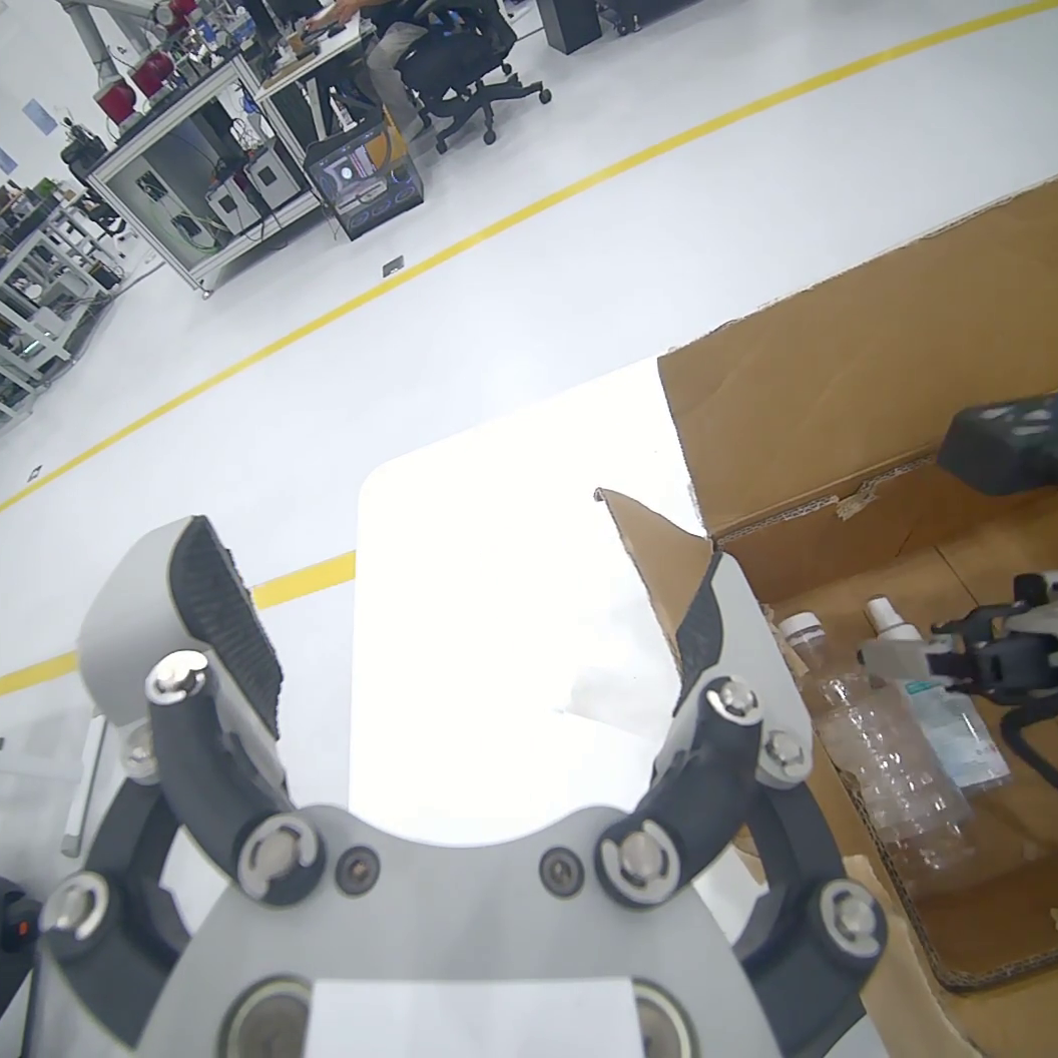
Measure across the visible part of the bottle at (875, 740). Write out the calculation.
Real size: about 18.5 cm
Endpoints: (799, 613), (953, 870)
Size in pixels = sqrt((953 - 799)^2 + (870 - 613)^2) = 300 px
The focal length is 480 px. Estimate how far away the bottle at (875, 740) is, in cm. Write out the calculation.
Distance = focal length * real size / size in pixels = 480 * 18.5 / 300 = 29.6 cm
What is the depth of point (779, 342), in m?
0.239
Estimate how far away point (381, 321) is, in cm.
207.5
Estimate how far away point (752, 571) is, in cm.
34.0
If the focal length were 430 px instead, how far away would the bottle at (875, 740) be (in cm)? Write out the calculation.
Distance = focal length * real size / size in pixels = 430 * 18.5 / 300 = 26.5 cm
